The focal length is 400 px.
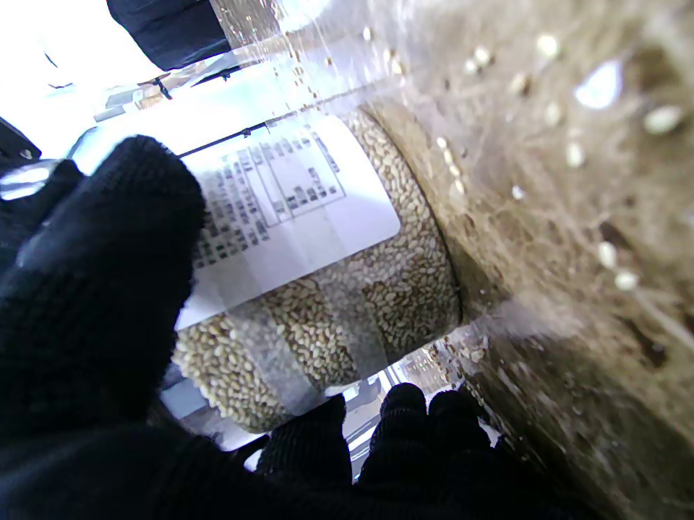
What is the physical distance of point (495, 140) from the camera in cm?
6.1

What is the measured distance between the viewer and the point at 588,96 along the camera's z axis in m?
0.041

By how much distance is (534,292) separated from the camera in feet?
0.227

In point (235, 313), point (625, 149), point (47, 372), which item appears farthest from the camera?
point (235, 313)

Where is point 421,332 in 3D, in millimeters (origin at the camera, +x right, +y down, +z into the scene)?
(20, 19, 102)

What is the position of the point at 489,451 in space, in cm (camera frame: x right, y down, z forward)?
(4.1, 5.6, 11.0)

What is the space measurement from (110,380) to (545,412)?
0.087 meters

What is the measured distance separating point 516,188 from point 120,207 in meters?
0.067

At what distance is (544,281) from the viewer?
0.064 meters

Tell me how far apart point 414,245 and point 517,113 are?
4.7cm

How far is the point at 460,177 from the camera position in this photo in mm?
78

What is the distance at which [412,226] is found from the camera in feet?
0.314

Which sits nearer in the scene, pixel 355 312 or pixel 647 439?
pixel 647 439

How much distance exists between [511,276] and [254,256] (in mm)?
56

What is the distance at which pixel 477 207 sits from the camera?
0.077 meters

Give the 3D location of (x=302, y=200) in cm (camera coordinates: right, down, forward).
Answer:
(-1.0, -1.4, 9.5)

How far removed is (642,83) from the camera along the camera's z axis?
3.4 cm

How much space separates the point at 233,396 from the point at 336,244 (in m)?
0.044

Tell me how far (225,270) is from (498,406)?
0.090 m

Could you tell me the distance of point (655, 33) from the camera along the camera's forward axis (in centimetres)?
3.1

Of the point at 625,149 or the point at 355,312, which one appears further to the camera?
the point at 355,312

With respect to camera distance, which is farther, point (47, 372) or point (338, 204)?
point (338, 204)

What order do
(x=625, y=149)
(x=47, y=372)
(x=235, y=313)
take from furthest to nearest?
(x=235, y=313) > (x=47, y=372) > (x=625, y=149)
